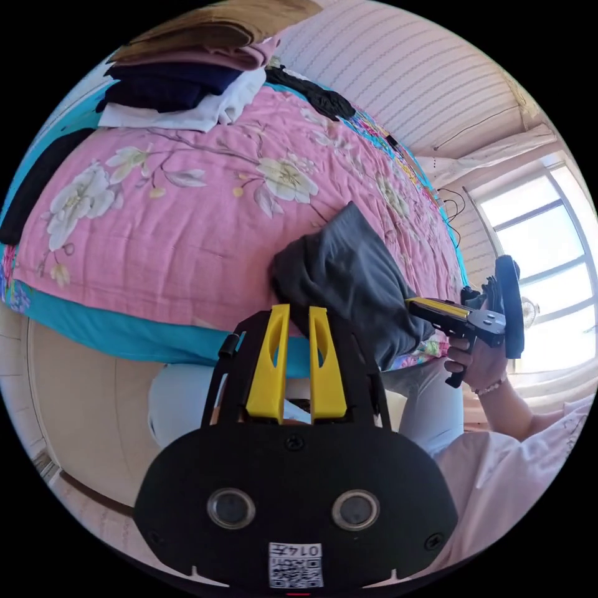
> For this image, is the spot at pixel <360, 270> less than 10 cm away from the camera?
No.
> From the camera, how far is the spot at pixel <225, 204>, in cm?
About 17.7 cm from the camera.
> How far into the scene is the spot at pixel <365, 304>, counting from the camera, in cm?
It's roughly 21.6 cm from the lens.
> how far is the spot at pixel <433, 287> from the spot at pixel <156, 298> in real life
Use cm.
Approximately 61.3 cm.
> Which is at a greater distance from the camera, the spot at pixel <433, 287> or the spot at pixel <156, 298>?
The spot at pixel <433, 287>, by depth.
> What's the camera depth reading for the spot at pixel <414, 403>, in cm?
Maybe 42.3 cm.
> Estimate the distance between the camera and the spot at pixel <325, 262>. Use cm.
Looks like 18.2 cm.
